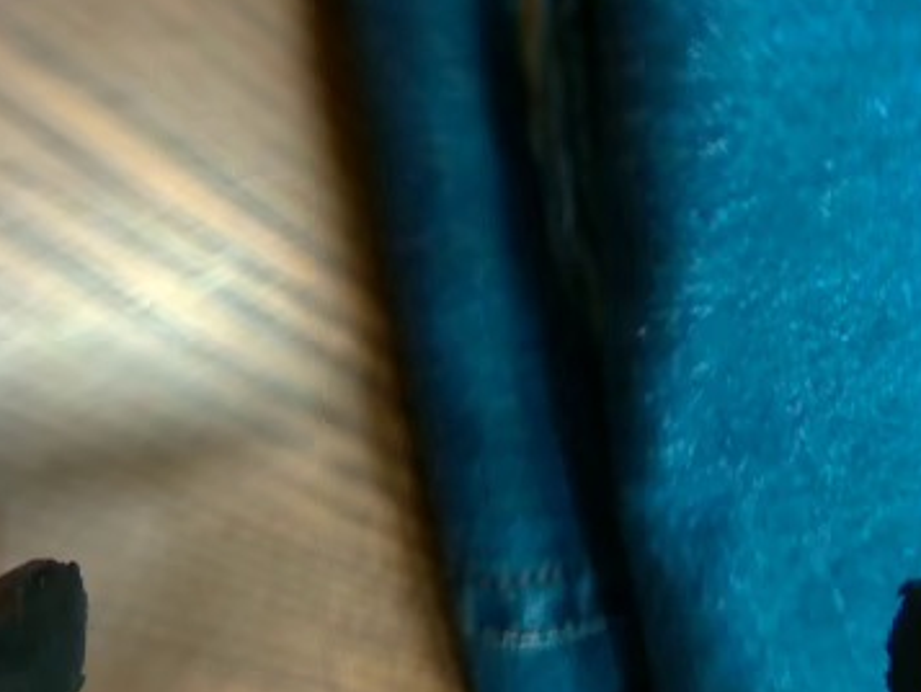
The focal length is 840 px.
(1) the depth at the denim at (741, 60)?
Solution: 11.2 cm
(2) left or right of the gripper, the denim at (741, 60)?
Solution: right
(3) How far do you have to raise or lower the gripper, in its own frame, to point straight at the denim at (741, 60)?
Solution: up by 5.3 cm
